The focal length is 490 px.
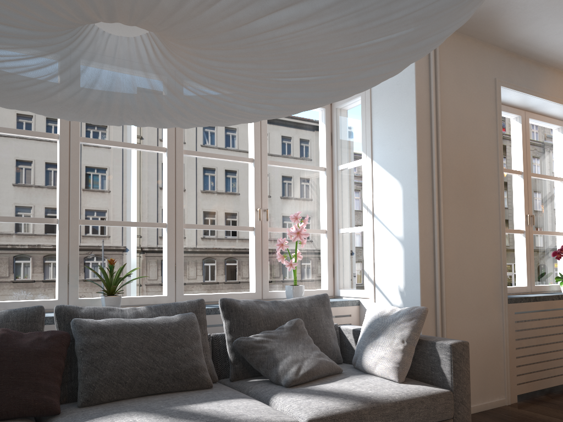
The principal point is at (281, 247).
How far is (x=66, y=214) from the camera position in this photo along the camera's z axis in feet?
9.96

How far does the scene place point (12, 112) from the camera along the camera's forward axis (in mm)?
51811

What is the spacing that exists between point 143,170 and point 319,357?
52.9 m

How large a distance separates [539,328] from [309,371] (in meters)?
2.41

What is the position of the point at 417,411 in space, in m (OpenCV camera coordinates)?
(0.67, 0.82, 2.42)

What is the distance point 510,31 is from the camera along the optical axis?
358 centimetres

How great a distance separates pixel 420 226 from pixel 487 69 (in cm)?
148

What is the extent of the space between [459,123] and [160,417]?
2892 mm

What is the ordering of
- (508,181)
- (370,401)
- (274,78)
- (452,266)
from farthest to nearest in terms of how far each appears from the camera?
(508,181) → (452,266) → (370,401) → (274,78)

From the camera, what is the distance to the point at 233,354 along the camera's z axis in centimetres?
283

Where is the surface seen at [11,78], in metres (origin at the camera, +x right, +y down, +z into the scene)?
(-0.55, -0.34, 0.99)

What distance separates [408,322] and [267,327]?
0.83 m

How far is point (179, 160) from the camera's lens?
3436 mm

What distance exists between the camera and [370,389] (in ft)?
8.18

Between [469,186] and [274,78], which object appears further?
[469,186]

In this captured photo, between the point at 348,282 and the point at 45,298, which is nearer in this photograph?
the point at 348,282

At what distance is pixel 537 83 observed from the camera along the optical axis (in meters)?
4.14

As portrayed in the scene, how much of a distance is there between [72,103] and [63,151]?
211cm

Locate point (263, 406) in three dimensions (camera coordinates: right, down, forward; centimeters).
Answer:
(-8, 73, 223)

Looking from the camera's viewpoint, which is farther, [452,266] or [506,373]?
[506,373]

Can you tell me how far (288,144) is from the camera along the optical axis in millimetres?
53682

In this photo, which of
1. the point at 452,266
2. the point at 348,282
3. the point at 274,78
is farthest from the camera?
the point at 348,282

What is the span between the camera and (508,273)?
151ft
